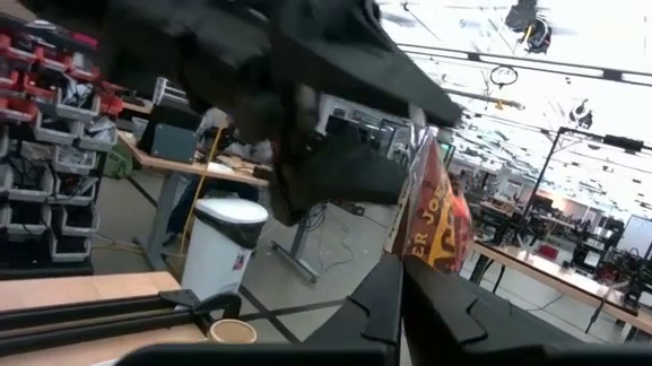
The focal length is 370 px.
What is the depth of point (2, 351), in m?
0.46
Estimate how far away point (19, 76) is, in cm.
157.7
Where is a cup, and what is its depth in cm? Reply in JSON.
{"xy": [229, 332], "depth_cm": 46.6}
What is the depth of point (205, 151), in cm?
224.7
